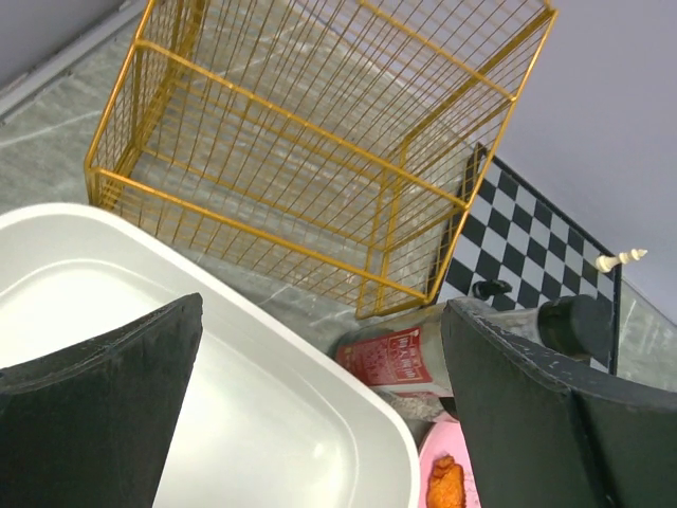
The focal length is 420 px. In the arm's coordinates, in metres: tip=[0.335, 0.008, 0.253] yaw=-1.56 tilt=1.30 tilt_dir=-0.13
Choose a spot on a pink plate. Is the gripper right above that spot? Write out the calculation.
Pink plate: at (445, 439)
Going straight down, the gripper lands at: (197, 371)
Gap right in the image ~ 0.250 m
Gap up in the image ~ -0.053 m
Image right, in the arm's axes = (cos(yaw), sin(yaw)) = (cos(-1.56), sin(-1.56)) = (0.011, -1.000)
Image up, in the arm's axes = (-sin(yaw), cos(yaw)) = (1.000, 0.011)
Move = gap right * image right + gap up * image up = 0.250 * (0.011, -1.000) + (-0.053) * (1.000, 0.011) = (-0.050, -0.251) m
Target = tip + move = (0.335, 0.008) + (-0.050, -0.251) = (0.285, -0.243) m
Length of the move = sqrt((-0.050)**2 + (-0.251)**2) = 0.256 m
Lined up (within 0.02 m)? 0.256 >= 0.02, so no
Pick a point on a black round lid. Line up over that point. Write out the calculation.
Black round lid: at (574, 323)
Going straight down, the gripper lands at: (197, 371)
Gap right in the image ~ 0.129 m
Gap up in the image ~ 0.007 m
Image right, in the arm's axes = (cos(yaw), sin(yaw)) = (cos(-1.56), sin(-1.56)) = (0.011, -1.000)
Image up, in the arm's axes = (-sin(yaw), cos(yaw)) = (1.000, 0.011)
Move = gap right * image right + gap up * image up = 0.129 * (0.011, -1.000) + 0.007 * (1.000, 0.011) = (0.008, -0.129) m
Target = tip + move = (0.335, 0.008) + (0.008, -0.129) = (0.343, -0.121) m
Length of the move = sqrt(0.008**2 + (-0.129)**2) = 0.129 m
Lined up already (within 0.02 m)? 0.129 >= 0.02, so no
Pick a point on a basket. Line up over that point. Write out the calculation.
Basket: at (252, 177)
Going straight down, the gripper lands at: (197, 371)
Gap right in the image ~ 0.027 m
Gap up in the image ~ 0.194 m
Image right, in the arm's axes = (cos(yaw), sin(yaw)) = (cos(-1.56), sin(-1.56)) = (0.011, -1.000)
Image up, in the arm's axes = (-sin(yaw), cos(yaw)) = (1.000, 0.011)
Move = gap right * image right + gap up * image up = 0.027 * (0.011, -1.000) + 0.194 * (1.000, 0.011) = (0.194, -0.025) m
Target = tip + move = (0.335, 0.008) + (0.194, -0.025) = (0.529, -0.017) m
Length of the move = sqrt(0.194**2 + (-0.025)**2) = 0.196 m
Lined up already (within 0.02 m)? 0.196 >= 0.02, so no
